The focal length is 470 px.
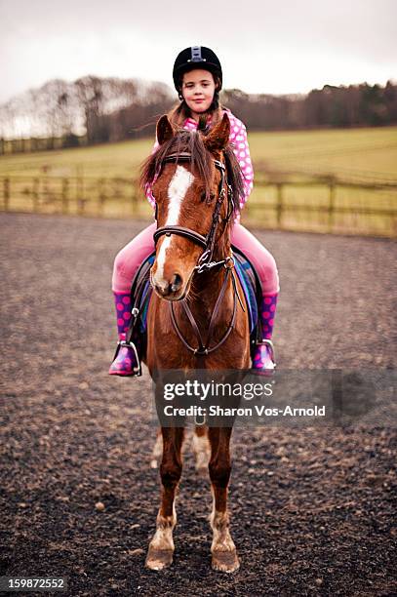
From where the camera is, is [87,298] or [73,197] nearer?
[87,298]

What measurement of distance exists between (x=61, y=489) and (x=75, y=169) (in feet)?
63.6

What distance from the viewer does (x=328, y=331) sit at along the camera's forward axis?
25.1 ft

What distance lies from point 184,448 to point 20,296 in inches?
241

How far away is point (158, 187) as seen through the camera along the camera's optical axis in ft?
7.26

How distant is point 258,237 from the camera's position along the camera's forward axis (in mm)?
15797

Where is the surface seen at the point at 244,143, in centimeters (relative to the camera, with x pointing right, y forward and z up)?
(30, 312, 103)

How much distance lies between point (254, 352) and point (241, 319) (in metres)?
0.71

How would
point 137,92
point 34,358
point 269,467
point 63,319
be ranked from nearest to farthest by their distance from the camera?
point 269,467, point 34,358, point 63,319, point 137,92

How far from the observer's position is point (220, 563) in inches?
117

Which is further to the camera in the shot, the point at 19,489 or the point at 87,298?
the point at 87,298

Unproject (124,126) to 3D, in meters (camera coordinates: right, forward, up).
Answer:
(-1.74, 11.02, 4.05)

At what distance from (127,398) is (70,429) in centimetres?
92

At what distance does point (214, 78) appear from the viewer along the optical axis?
327cm

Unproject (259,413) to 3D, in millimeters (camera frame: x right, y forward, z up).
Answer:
(661, 5047, -1234)

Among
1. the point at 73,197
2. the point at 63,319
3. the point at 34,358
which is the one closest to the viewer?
the point at 34,358

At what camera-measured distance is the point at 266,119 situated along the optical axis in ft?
35.7

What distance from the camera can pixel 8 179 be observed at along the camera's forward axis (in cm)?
2145

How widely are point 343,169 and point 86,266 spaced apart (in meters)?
8.82

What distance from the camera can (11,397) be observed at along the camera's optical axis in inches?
211

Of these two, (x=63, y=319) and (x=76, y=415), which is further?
(x=63, y=319)

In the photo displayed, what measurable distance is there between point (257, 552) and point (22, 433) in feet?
8.46

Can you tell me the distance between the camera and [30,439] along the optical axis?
4.48m
